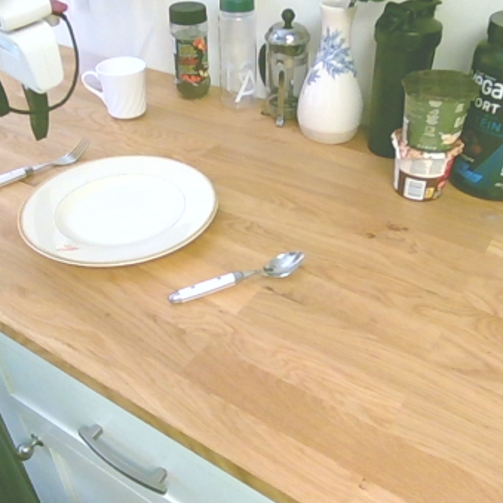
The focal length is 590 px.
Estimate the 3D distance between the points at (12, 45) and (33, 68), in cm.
4.3
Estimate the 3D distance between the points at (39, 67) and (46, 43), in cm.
2.8
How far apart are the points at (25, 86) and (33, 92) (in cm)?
1.1
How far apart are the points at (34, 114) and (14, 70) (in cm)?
6.4
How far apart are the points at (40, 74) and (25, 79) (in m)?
0.032
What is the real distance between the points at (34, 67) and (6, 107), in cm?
18.5
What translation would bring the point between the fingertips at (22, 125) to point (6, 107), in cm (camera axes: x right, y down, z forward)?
-2.8, -2.8, 1.2
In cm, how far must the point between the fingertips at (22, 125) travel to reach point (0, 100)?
4.6
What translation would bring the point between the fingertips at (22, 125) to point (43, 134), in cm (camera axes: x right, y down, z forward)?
3.8, 1.8, -2.6
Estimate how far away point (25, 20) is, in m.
0.641
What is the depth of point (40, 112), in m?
0.756
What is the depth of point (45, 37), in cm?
66.4
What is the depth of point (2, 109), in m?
0.819
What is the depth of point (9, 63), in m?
0.700
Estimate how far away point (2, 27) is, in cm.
63.8
